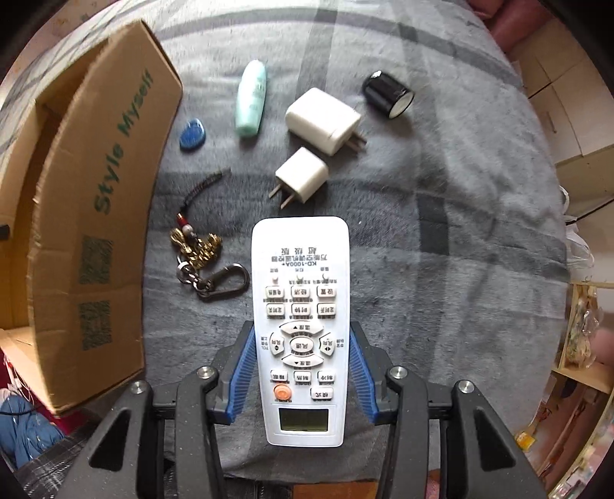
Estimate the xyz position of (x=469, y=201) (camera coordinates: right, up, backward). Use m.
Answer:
(0.151, 0.058, -0.169)

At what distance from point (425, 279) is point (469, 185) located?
0.336 feet

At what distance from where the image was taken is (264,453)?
0.536 ft

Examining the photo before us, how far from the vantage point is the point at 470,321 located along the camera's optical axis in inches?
6.42

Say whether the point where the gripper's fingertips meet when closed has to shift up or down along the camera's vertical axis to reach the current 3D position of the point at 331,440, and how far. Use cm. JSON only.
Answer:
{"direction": "down", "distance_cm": 6.5}

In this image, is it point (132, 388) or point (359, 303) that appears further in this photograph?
point (359, 303)

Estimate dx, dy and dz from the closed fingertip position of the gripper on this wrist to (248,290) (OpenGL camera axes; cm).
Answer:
(-4.1, 1.8, -4.5)

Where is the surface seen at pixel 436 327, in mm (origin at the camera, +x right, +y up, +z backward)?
(108, -50, -165)

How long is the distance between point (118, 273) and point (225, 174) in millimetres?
116

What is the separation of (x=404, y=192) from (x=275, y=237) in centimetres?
12.1

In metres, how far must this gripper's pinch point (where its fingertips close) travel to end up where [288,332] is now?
0.023

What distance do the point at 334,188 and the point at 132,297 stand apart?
0.186 meters

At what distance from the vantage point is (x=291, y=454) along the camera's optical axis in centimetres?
16.4

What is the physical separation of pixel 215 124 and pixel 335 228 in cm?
16.2

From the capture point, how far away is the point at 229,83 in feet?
0.584

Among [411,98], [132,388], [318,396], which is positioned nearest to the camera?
[132,388]

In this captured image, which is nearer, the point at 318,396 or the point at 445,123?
the point at 318,396

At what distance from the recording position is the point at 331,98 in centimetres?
15.7

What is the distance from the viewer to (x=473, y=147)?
170 mm

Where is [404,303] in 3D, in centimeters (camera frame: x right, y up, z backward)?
(7.7, -2.8, -16.7)

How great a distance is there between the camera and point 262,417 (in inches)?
6.54

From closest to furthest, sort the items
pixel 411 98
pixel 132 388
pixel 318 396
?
pixel 132 388 < pixel 318 396 < pixel 411 98

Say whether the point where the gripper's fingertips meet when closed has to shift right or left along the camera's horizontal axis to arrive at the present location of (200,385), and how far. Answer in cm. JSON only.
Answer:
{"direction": "left", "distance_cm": 3.7}

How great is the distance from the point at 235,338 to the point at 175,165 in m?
0.158

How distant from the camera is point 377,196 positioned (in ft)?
0.561

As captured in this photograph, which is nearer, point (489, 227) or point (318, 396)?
point (318, 396)

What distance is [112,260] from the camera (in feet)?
0.429
